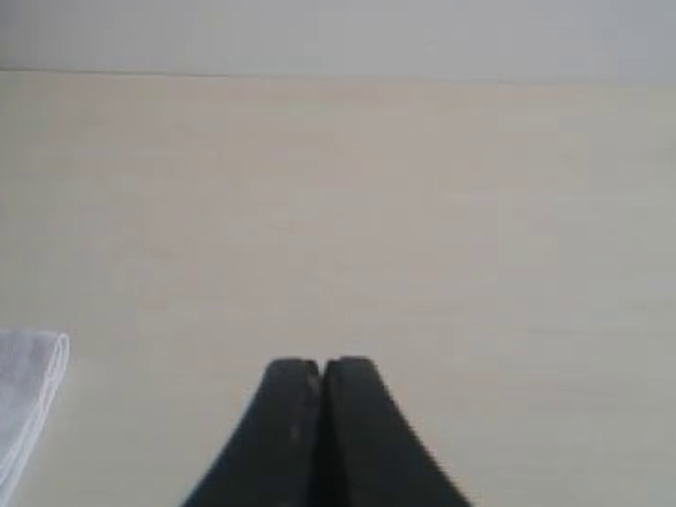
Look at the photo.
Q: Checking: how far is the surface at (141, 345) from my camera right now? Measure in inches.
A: ~16.2 in
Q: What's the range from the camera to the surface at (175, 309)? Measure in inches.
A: ~17.1 in
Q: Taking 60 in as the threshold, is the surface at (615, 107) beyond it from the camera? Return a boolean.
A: False
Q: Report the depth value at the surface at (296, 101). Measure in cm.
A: ~62.4 cm
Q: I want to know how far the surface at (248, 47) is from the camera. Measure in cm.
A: ~64.2 cm
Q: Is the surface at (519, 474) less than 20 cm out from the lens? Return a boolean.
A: False
